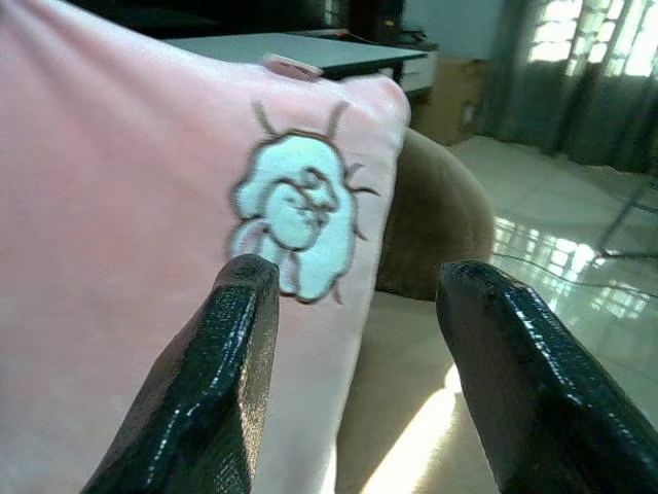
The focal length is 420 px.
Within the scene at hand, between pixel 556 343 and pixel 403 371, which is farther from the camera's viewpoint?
pixel 403 371

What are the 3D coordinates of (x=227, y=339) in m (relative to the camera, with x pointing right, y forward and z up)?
(-0.015, 0.064, -0.015)

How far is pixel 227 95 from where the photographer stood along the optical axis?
208 millimetres

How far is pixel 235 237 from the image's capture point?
0.211m

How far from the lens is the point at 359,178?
0.242m

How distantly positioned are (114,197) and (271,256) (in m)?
0.078

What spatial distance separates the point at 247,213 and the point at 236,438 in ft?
0.525

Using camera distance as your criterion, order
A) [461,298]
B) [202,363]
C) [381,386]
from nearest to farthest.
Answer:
[202,363] → [461,298] → [381,386]

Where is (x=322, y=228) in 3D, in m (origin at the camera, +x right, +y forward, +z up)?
(-0.002, 0.232, 0.008)

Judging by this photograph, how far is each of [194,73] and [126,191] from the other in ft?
0.220

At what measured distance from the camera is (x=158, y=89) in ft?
0.644

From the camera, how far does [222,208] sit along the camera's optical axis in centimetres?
20.9

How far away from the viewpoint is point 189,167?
0.202 m

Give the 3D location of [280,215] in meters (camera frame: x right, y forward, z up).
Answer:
(-0.024, 0.218, 0.014)

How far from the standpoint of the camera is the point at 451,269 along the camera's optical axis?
0.326 feet

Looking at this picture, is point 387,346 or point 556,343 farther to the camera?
point 387,346

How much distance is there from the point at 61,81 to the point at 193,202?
0.074 meters

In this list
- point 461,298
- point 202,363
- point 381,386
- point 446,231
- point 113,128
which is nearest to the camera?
point 202,363

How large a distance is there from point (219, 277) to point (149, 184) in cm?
13.2

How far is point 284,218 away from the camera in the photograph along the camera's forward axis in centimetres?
21.9

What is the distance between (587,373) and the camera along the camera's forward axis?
0.060 m

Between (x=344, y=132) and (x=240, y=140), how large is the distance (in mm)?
60

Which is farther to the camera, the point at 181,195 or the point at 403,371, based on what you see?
the point at 403,371
